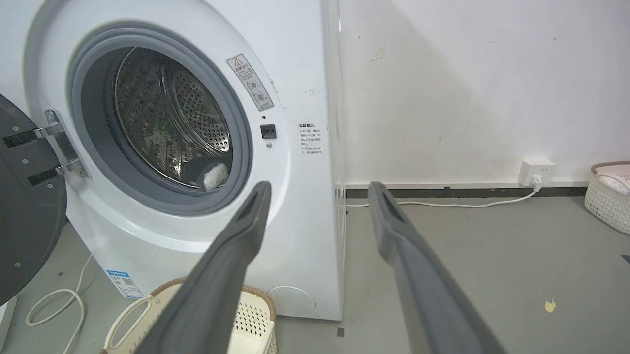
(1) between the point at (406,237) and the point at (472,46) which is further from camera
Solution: point at (472,46)
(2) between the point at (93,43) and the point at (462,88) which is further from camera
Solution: point at (462,88)
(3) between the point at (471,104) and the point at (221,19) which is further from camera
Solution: point at (471,104)
